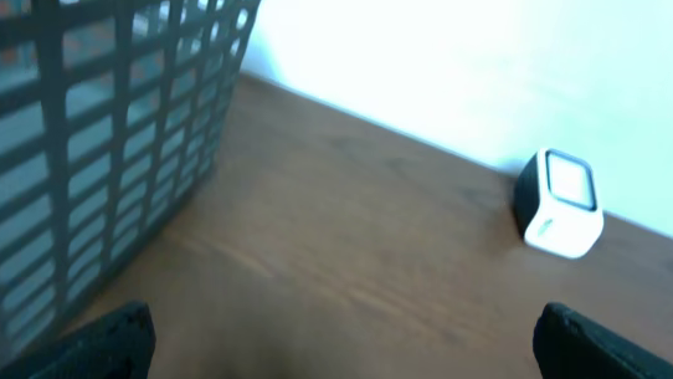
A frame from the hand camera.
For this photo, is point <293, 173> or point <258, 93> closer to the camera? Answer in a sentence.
Of the two, point <293, 173> and point <258, 93>, the one nearest the camera is point <293, 173>.
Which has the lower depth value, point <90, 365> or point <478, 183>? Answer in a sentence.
Comparing point <90, 365> with point <478, 183>, the nearer to the camera is point <90, 365>.
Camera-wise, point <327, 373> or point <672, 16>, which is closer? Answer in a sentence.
Comparing point <327, 373> with point <672, 16>, the nearer to the camera is point <327, 373>.
